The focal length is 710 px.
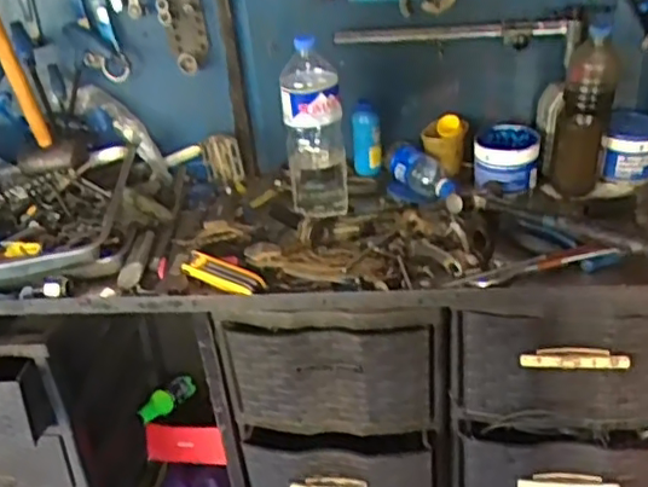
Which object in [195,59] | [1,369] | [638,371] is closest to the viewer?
[638,371]

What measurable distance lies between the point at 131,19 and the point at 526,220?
727 mm

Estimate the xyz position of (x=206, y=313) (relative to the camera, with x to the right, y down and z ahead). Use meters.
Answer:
(-0.171, 0.101, 1.022)

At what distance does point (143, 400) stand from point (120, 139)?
0.59 meters

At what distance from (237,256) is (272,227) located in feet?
0.36

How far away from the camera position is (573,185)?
117.0 centimetres

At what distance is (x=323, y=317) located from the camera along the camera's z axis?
1000 mm

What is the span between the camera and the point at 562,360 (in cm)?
99.0

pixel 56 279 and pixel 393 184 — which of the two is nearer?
pixel 56 279

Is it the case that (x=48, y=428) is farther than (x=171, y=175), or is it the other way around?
(x=171, y=175)

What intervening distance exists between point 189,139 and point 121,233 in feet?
1.07

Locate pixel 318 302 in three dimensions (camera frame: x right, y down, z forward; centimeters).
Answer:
(-0.8, 8.2, 98.9)

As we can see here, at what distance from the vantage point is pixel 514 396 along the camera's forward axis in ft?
3.48

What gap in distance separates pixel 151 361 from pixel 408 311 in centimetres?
79.8

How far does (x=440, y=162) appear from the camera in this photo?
1230mm

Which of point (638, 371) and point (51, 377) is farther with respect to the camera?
point (51, 377)

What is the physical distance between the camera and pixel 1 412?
43.36 inches

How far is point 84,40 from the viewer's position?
1214mm

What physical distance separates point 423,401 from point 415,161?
0.41m

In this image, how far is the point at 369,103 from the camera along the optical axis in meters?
1.23

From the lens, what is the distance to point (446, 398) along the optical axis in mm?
1066

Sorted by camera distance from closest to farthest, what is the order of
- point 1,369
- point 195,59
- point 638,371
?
point 638,371 < point 1,369 < point 195,59

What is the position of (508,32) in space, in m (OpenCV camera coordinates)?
(0.286, -0.330, 1.126)
